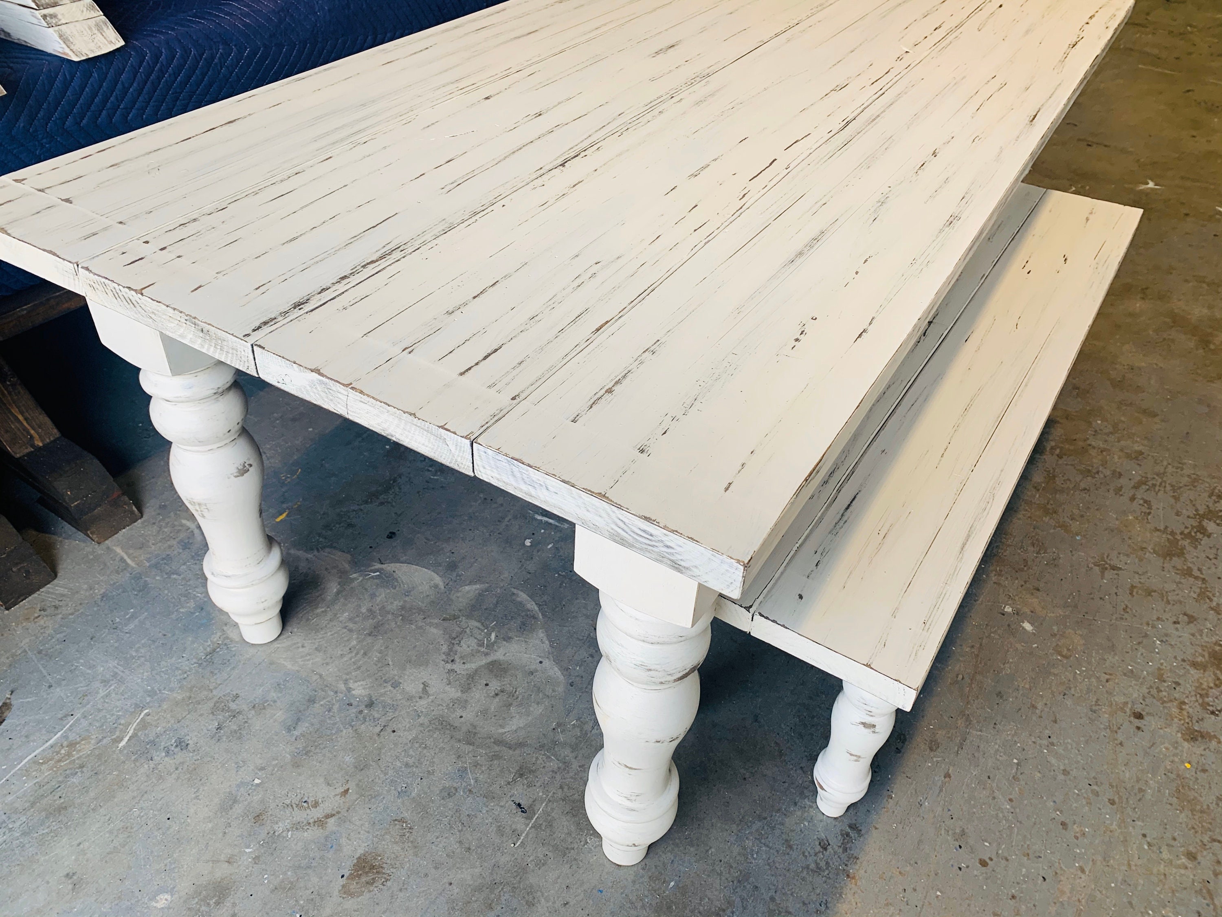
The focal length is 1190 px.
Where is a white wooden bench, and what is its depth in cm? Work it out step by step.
Pixel: (937, 473)
Opposite edges: (820, 806), (1074, 199)
Size in the image = sqrt((1074 - 820)^2 + (806 - 199)^2) = 658 px
True size ≈ 115.0 cm
Depth = focal length * true size / size in the image = 1190 * 115.0 / 658 = 208.0 cm
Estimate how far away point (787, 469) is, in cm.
157.0
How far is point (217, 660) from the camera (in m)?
2.480
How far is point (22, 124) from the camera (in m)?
2.567
